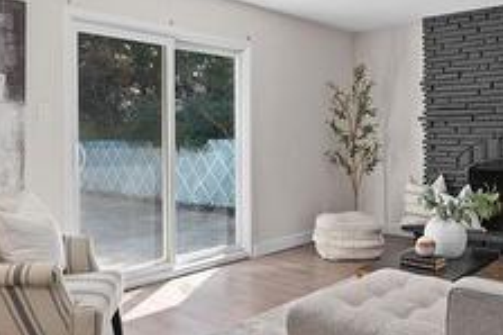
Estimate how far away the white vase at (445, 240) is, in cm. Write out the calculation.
Edge pixels: (423, 235), (468, 235)
True span: about 29.0 cm
Apparent span = 468 - 423 = 45 px
Focal length: about 500 px
Depth = focal length * true span / apparent span = 500 * 29.0 / 45 = 322.2 cm
